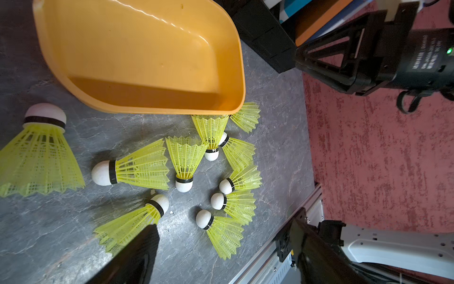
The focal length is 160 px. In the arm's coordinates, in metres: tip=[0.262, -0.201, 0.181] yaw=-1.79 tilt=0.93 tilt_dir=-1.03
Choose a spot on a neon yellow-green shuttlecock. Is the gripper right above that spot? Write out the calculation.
Neon yellow-green shuttlecock: pixel (245, 118)
Where the gripper would land: (138, 192)
Offset right in the image ≈ 0.180 m
Offset up in the image ≈ 0.119 m
Image right, in the arm's axes = (cos(yaw), sin(yaw)) = (cos(-1.79), sin(-1.79)) = (-0.217, -0.976)
Image up, in the arm's axes = (-sin(yaw), cos(yaw)) = (0.976, -0.217)
Move = offset right · image right + offset up · image up = 0.180 · (-0.217, -0.976) + 0.119 · (0.976, -0.217) = (0.077, -0.202) m
Goal = tip + move = (0.262, -0.201) + (0.077, -0.202) = (0.339, -0.403) m
Length of the move = √(0.077² + (-0.202)²) = 0.216 m
Lined up (within 0.02 m)? 0.216 ≥ 0.02, so no
